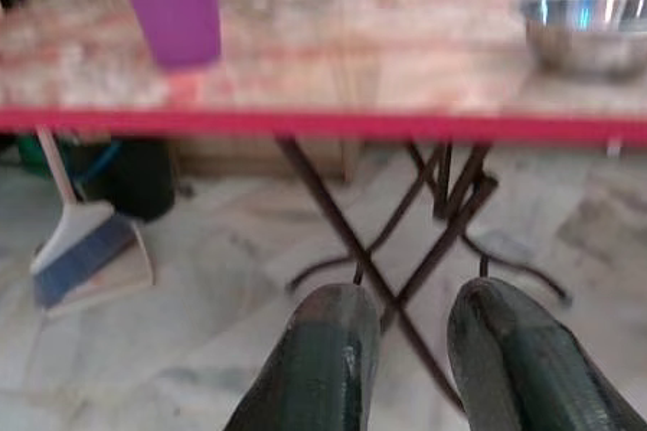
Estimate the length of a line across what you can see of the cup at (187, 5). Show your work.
Physical span: about 6.4 cm
Edges: (134, 9), (218, 3)
Span in the image = sqrt((218 - 134)^2 + (9 - 3)^2) = 84 px
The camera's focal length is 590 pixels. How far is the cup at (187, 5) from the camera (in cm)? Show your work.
Depth = focal length * physical span / span in the image = 590 * 6.4 / 84 = 45.0 cm
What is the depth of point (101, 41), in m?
0.57
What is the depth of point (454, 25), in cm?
53.0
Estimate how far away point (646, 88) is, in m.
0.40
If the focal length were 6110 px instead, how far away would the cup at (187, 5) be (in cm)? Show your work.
Depth = focal length * physical span / span in the image = 6110 * 6.4 / 84 = 465.5 cm
